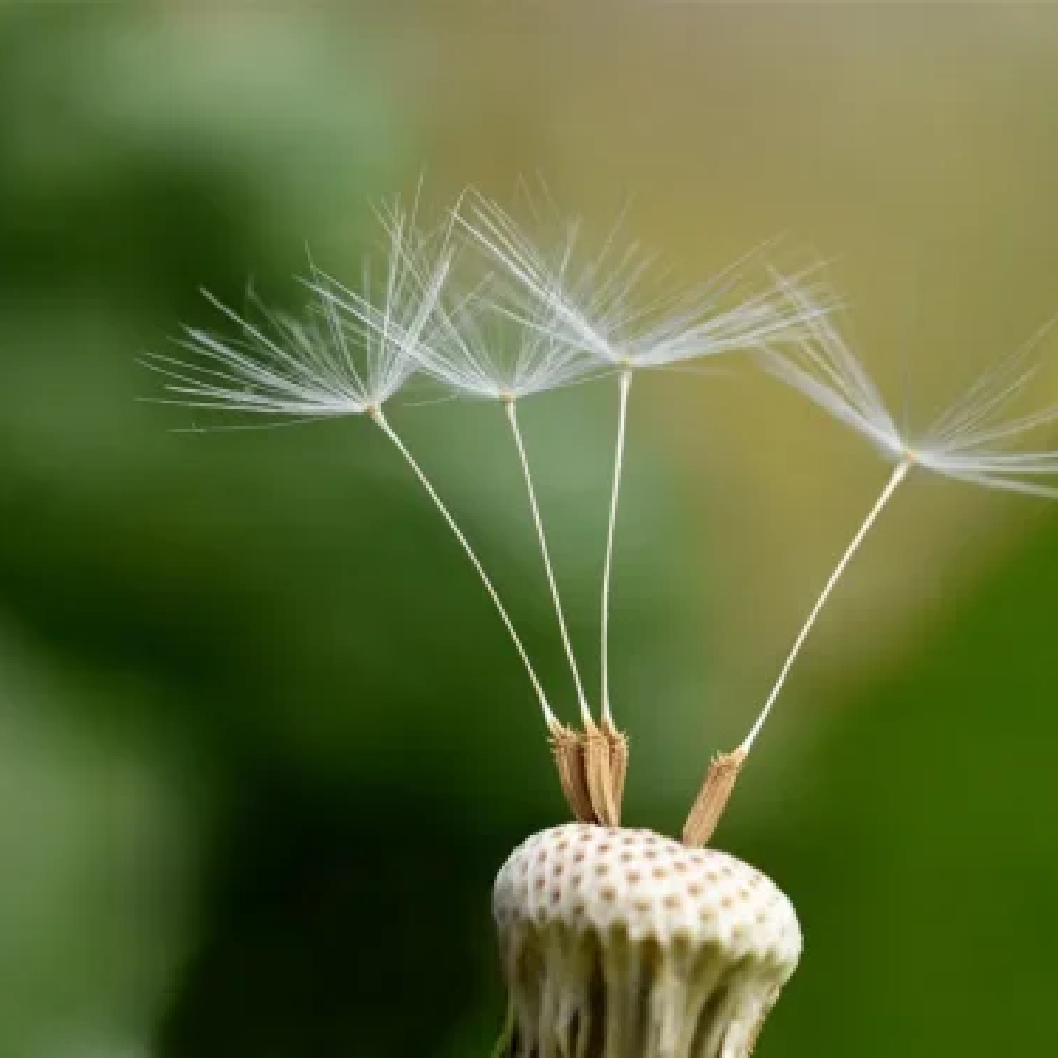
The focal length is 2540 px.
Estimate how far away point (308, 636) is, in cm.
6.7
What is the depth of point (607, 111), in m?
0.074
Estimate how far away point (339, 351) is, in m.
0.067
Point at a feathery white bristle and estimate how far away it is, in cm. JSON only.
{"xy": [957, 424], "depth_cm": 6.7}
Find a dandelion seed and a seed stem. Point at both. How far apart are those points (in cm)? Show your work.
Dandelion seed: pixel (622, 348), depth ≈ 6.5 cm
Seed stem: pixel (734, 760), depth ≈ 6.1 cm
Gap in the image plane ≈ 1.1 cm
Depth gap = 6.5 - 6.1 = 0.4 cm
Straight-line distance = √(gap in the image plane² + depth gap²) = √(1.1² + 0.4²) = 1.2 cm
